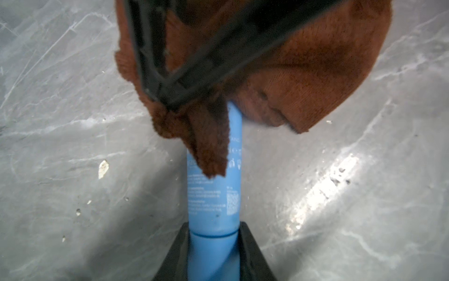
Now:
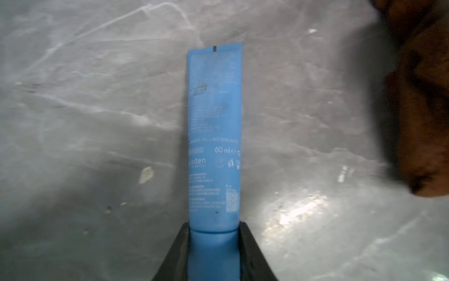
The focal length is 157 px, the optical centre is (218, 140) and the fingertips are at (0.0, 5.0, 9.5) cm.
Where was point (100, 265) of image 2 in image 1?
[82, 266]
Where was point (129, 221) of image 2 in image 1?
[97, 216]
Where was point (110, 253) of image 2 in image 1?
[87, 251]
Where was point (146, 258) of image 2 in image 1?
[119, 245]
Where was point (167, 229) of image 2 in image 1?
[132, 211]
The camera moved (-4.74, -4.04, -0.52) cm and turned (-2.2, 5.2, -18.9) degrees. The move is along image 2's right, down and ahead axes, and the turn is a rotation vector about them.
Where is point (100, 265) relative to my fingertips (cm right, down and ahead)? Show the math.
Match in image 1: (82, 266)
Lens distortion: small
Corrected for the turn = (82, 266) rotated by (2.2, -5.2, 18.9) degrees = (22, 212)
Shift in x = 22 − 100 = -78 px
Pixels from centre = 22 − 218 = -196 px
Depth = (focal length × move right − pixels from centre × move ahead) / shift = (157 × (-4.74) − (-196) × (-0.52)) / (-78) = (-744.18 − 101.92) / (-78) = -846.1 / (-78) = 10.8 cm
Right of the camera ≈ -8.1 cm
Down from the camera ≈ 8.1 cm
Offset = (right, down, depth) − fingertips = (-8.1, 8.1, 10.8) − (0.0, 5.0, 9.5) = (-8.1, 3.1, 1.3) cm
Is that point where the fingertips would close? no
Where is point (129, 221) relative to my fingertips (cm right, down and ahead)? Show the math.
Match in image 1: (97, 216)
Lens distortion: small
Corrected for the turn = (97, 216) rotated by (2.2, -5.2, 18.9) degrees = (55, 166)
Shift in x = 55 − 129 = -74 px
Pixels from centre = 55 − 218 = -163 px
Depth = (focal length × move right − pixels from centre × move ahead) / shift = (157 × (-4.74) − (-163) × (-0.52)) / (-74) = (-744.18 − 84.76) / (-74) = -828.94 / (-74) = 11.2 cm
Right of the camera ≈ -6.3 cm
Down from the camera ≈ 5.4 cm
Offset = (right, down, depth) − fingertips = (-6.3, 5.4, 11.2) − (0.0, 5.0, 9.5) = (-6.3, 0.4, 1.7) cm
Is that point where the fingertips would close? no
